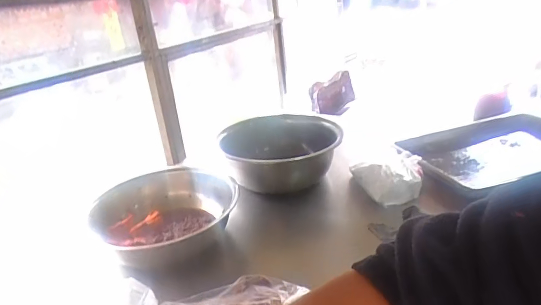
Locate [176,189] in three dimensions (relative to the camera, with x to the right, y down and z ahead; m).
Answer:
(-0.279, 0.109, 1.190)

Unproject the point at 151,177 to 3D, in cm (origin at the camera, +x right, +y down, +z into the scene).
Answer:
(-32.8, 6.9, 109.8)

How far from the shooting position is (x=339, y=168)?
52.83 inches

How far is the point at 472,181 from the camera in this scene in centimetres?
123.2

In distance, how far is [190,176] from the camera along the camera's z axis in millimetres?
1183

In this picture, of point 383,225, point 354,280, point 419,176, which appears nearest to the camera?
point 354,280

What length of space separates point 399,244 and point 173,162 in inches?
53.25

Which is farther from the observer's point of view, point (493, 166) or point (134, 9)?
point (134, 9)

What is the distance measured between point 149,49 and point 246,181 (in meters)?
0.66

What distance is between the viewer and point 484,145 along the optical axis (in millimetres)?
1395

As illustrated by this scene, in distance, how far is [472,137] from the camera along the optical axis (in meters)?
1.44

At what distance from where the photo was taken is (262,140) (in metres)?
1.50

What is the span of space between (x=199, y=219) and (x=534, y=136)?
3.942 feet

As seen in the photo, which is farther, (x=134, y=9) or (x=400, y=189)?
(x=134, y=9)

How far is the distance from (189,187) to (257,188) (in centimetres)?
21.6

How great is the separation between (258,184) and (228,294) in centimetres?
56.6

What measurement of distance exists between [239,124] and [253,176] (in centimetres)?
31.8

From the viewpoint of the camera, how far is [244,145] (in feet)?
5.01

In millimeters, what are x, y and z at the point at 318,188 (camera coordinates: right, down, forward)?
(153, 115, 1266)

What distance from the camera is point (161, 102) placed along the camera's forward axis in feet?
5.06

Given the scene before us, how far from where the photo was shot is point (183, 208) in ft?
3.82

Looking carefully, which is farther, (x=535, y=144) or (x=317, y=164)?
(x=535, y=144)

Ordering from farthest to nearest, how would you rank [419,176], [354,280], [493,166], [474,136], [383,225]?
[474,136] > [493,166] > [419,176] > [383,225] > [354,280]
